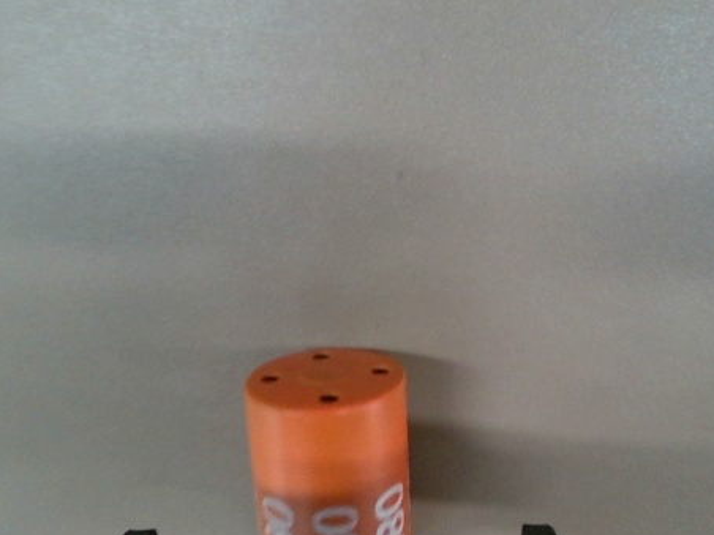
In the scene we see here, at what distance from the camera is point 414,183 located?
6.75 inches

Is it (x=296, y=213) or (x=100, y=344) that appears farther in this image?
(x=100, y=344)

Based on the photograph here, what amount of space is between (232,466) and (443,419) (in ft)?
0.24

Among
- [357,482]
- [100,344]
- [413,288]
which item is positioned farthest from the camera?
[100,344]

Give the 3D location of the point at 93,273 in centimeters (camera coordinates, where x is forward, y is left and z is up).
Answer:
(19.7, 8.3, -0.2)

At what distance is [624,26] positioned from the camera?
0.15 metres

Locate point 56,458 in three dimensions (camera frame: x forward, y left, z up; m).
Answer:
(0.218, 0.108, -0.068)

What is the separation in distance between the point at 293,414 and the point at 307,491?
2.1 centimetres

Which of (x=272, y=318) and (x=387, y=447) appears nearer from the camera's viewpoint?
(x=387, y=447)

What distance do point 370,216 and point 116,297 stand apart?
8.7 cm

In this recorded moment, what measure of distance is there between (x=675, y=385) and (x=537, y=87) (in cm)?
9.2

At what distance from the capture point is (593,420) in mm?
177

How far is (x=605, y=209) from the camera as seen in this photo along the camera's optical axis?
163 millimetres

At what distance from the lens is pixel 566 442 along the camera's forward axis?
0.18 m

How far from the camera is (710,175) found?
0.16 meters

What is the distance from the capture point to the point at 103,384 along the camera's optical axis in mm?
207

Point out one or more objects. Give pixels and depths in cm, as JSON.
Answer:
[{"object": "orange cylinder", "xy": [332, 516], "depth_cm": 15.5}]

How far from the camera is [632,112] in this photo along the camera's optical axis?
156 mm
